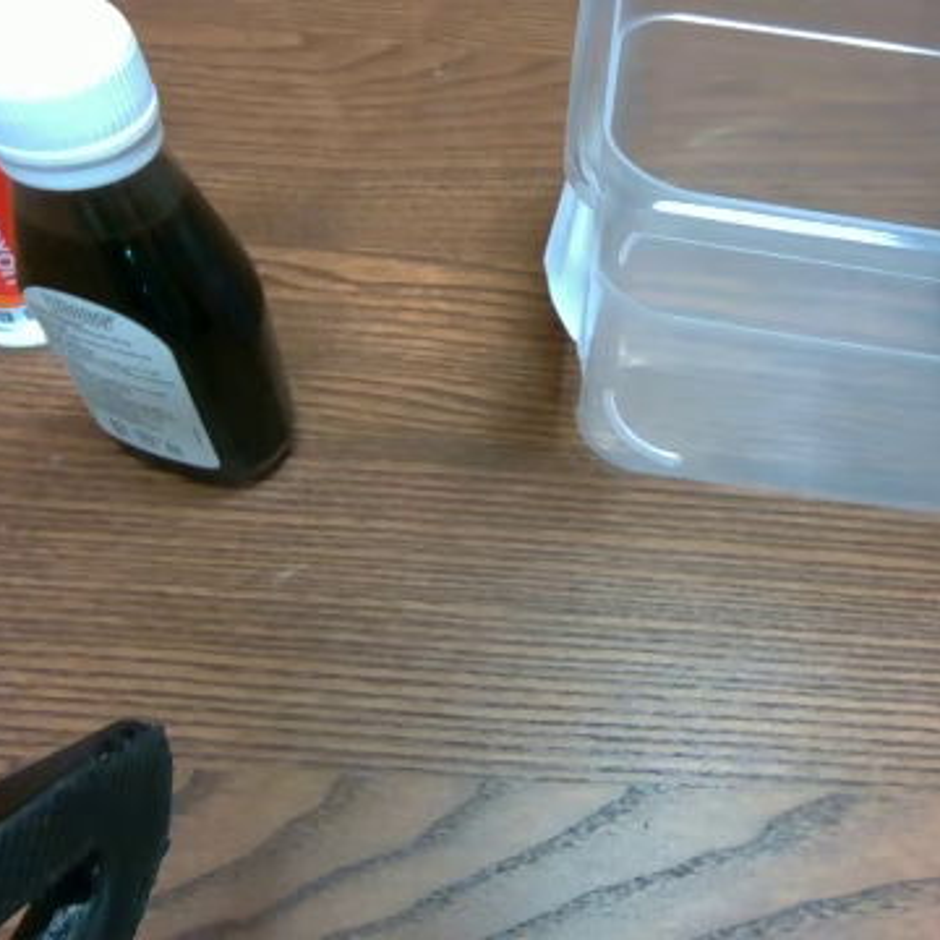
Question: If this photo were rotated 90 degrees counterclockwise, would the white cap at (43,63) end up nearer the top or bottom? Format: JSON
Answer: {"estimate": "bottom"}

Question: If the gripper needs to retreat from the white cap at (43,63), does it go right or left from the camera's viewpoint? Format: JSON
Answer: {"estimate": "right"}

